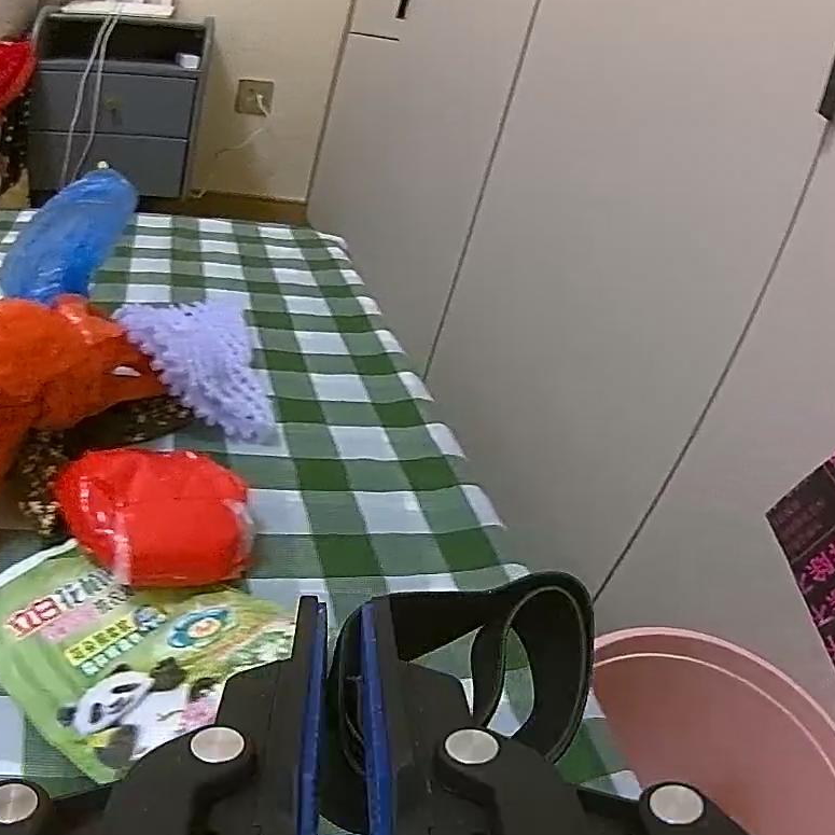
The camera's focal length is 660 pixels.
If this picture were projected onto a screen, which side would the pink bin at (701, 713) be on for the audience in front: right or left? right
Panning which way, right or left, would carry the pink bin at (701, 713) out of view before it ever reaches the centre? left
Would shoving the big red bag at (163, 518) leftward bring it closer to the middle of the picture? no
